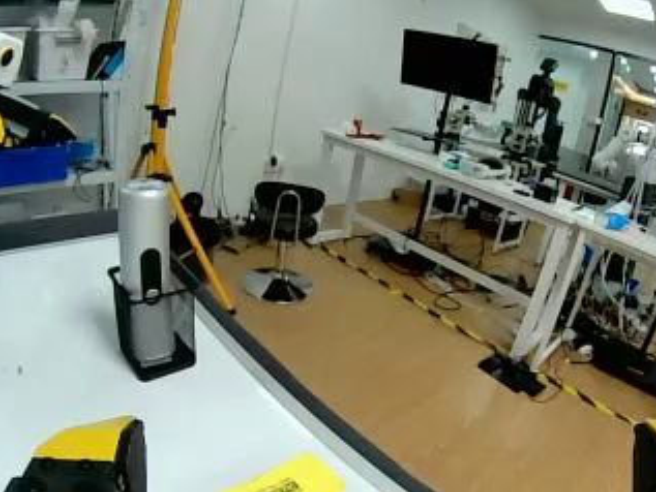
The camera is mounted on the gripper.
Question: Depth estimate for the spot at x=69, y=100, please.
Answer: Roughly 1.93 meters

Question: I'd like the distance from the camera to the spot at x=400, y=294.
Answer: Roughly 2.37 meters

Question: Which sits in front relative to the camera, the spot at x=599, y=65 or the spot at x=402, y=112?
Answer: The spot at x=402, y=112

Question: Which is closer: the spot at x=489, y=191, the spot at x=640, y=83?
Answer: The spot at x=489, y=191

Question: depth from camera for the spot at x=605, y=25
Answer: Roughly 4.10 meters

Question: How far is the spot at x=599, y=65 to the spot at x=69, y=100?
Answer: Roughly 5.64 meters

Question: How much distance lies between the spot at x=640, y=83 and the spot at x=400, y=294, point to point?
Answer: Roughly 4.54 meters

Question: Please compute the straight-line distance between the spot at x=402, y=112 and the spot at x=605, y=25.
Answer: Roughly 3.14 meters

